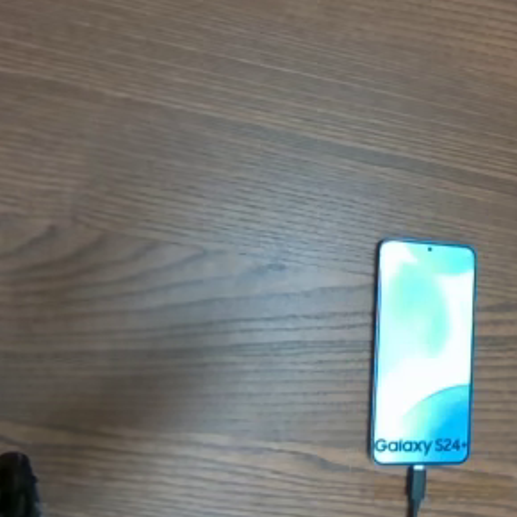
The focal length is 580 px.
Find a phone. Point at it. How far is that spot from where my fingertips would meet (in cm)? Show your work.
Where the fingertips would meet: at (312, 486), depth ≈ 9.5 cm
Phone: at (426, 270), depth ≈ 41.5 cm
Forward = object depth - fingertip depth = 41.5 - 9.5 = 32.0 cm
Right of the fingertips ≈ 7.9 cm
Down from the fingertips ≈ -4.2 cm
Distance = √(forward² + right² + down²) = √(32.0² + 7.9² + (-4.2)²) = 33.2 cm
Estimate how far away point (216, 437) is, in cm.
37.9
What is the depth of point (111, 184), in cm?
37.0
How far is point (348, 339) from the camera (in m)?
0.41
